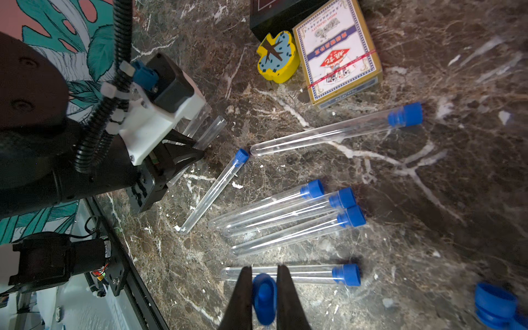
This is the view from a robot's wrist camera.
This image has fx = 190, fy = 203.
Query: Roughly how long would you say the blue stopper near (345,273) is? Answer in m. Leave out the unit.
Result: 0.021
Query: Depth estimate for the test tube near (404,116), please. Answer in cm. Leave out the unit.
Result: 14.1
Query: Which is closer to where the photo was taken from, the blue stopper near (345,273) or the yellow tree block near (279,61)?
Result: blue stopper
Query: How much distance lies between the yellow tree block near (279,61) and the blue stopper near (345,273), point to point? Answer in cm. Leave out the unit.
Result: 20.7
